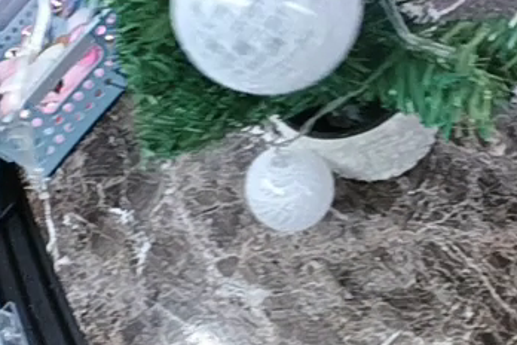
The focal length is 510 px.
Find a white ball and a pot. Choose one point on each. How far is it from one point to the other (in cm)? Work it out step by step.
White ball: pixel (266, 8), depth ≈ 11.8 cm
Pot: pixel (369, 142), depth ≈ 26.8 cm
Gap across the image ≈ 5.7 cm
Depth gap = 26.8 − 11.8 = 15.0 cm
Total distance = √(gap across the image² + depth gap²) = √(5.7² + 15.0²) = 16.0 cm
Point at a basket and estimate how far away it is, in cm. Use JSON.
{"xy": [58, 125], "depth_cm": 45.2}
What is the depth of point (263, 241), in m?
0.334
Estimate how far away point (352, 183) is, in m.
0.326
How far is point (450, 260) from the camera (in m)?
0.274
